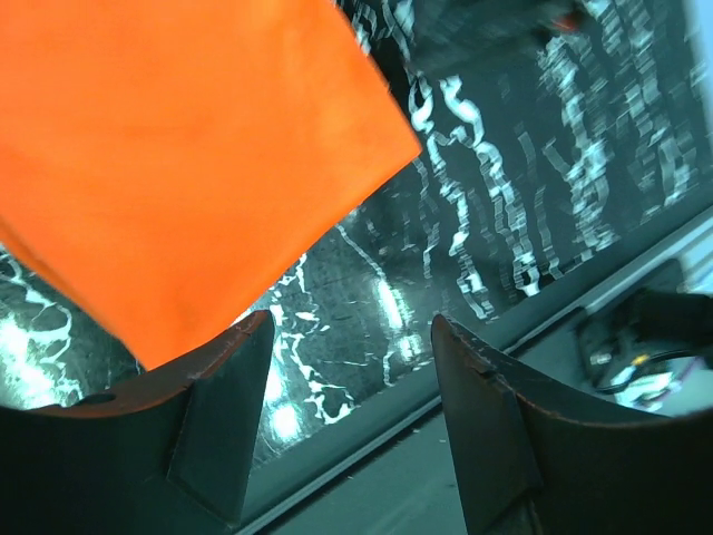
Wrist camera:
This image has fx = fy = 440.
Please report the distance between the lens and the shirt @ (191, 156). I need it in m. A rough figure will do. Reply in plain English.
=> The camera sees the shirt @ (191, 156) at a depth of 0.23 m.
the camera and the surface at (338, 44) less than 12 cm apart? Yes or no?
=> No
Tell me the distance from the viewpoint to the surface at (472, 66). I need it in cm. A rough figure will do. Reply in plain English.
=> In this image, the depth of the surface at (472, 66) is roughly 31 cm.
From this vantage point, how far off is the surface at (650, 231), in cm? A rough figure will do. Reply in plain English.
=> The camera sees the surface at (650, 231) at a depth of 49 cm.
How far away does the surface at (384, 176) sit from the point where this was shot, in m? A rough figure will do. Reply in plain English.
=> The camera is separated from the surface at (384, 176) by 0.29 m.
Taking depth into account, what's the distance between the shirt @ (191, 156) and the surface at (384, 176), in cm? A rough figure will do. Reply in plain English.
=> A string stretched from the shirt @ (191, 156) to the surface at (384, 176) would measure 12 cm.
